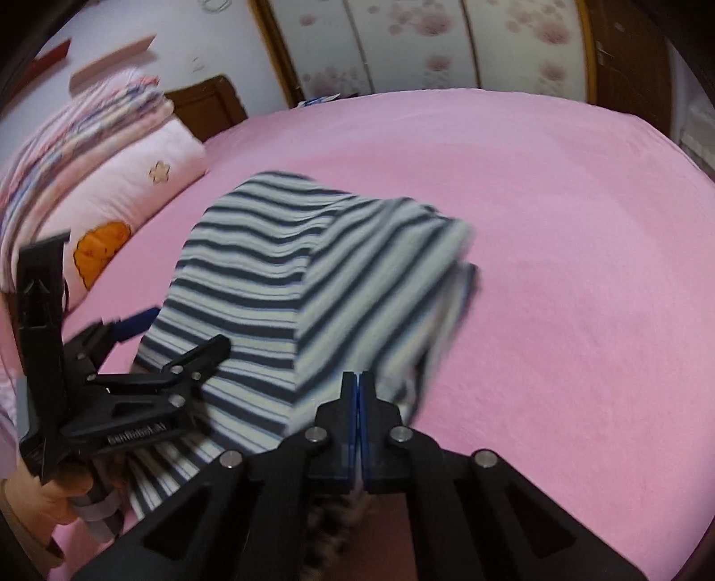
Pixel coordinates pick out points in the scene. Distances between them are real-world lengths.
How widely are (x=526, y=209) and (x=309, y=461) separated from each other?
250 millimetres

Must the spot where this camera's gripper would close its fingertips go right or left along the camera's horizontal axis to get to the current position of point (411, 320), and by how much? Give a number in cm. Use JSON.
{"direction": "right", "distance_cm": 2.4}

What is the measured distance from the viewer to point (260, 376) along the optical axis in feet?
0.435

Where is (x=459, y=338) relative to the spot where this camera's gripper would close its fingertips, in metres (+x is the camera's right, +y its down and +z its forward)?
(0.055, -0.019, 0.015)

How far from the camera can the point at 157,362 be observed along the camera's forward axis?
6.03 inches

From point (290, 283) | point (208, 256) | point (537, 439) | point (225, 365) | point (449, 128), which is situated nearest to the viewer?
point (537, 439)

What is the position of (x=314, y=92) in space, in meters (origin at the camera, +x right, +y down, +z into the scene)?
(-0.329, -1.641, 1.590)

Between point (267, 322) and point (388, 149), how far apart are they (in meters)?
0.346

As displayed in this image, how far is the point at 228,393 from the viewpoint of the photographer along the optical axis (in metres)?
0.128

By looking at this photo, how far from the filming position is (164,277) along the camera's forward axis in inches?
12.01

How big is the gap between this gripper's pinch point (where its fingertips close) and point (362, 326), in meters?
0.028

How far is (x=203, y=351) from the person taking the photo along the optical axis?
0.448 ft

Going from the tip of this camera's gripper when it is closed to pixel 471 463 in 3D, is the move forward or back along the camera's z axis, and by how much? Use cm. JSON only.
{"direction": "back", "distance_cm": 6.5}

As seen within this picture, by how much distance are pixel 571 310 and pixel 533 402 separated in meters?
0.067

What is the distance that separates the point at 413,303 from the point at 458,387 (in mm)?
48

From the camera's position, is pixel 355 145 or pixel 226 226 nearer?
pixel 226 226

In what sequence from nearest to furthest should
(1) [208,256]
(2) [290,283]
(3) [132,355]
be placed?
(2) [290,283]
(1) [208,256]
(3) [132,355]

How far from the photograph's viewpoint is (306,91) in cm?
160.2

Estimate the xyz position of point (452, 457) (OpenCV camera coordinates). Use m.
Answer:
(0.028, 0.045, 0.070)

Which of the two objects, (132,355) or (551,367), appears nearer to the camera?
(551,367)

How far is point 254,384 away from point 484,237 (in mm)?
187

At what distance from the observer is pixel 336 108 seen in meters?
0.838

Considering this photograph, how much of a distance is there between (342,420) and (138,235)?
2.389ft

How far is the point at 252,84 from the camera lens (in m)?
1.321

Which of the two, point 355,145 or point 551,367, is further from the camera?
point 355,145

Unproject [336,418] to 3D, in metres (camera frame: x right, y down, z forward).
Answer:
(-0.007, 0.038, 0.088)

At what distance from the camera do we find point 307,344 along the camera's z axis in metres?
0.136
